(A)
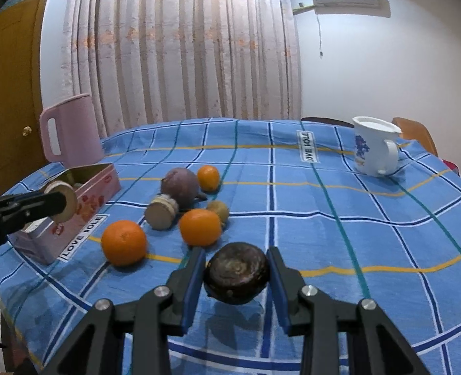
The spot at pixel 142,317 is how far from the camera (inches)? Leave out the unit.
2
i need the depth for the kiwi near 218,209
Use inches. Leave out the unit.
8
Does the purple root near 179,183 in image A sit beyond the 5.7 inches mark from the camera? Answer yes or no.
Yes.
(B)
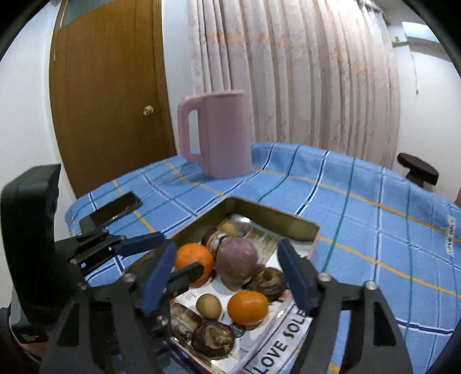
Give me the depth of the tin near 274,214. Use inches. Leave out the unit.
9
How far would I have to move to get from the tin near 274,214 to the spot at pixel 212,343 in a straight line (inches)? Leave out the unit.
7
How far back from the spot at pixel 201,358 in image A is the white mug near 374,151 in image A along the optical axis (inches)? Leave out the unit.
8
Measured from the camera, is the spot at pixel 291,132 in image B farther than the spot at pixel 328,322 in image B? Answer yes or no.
Yes.
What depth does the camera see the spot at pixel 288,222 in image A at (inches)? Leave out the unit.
8
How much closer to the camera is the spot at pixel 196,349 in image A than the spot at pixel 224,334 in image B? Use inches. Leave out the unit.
1
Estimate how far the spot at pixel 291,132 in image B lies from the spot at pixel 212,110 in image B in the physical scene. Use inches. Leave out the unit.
39
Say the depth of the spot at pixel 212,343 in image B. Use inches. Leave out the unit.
4
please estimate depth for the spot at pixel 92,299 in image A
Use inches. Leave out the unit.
5
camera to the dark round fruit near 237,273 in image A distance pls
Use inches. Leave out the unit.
4
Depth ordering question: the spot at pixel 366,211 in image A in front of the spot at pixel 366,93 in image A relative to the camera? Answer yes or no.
Yes.
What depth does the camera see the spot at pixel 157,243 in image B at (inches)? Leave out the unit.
7
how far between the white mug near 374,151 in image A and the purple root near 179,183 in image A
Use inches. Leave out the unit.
13
